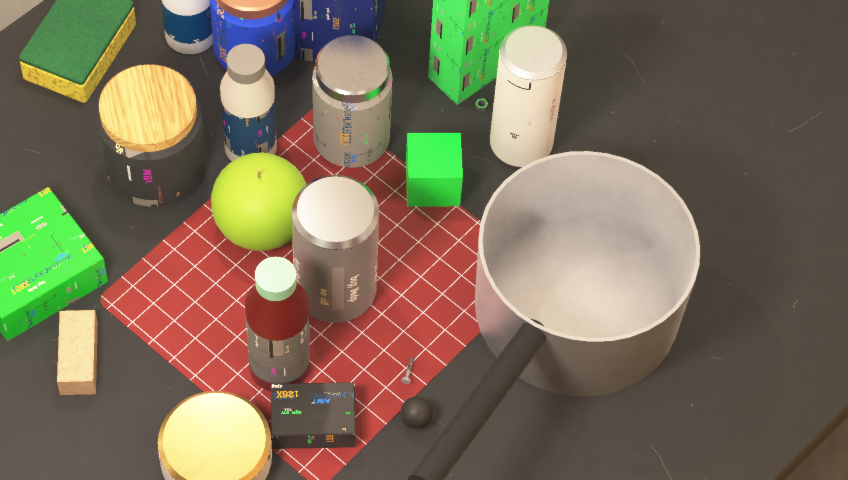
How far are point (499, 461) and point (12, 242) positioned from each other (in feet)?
1.376

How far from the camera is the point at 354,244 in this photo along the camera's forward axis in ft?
5.319

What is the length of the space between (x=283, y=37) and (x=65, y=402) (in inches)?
14.10

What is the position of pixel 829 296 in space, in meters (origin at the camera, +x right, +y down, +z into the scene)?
(0.328, 0.046, 1.752)

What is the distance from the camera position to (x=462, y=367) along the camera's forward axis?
5.597 feet

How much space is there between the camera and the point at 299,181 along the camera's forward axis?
171.8cm

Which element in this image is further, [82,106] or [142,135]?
[82,106]

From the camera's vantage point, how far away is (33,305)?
1.686 metres

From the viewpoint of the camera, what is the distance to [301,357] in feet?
5.430

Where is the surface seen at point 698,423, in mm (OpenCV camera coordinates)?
(214, 143, 1688)

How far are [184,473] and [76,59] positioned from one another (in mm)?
394

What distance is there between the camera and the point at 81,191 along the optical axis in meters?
1.777

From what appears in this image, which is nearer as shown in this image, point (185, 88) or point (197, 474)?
point (197, 474)

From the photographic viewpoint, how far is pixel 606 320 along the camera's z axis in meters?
1.727

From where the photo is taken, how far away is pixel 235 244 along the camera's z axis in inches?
69.10

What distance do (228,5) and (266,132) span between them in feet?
0.354
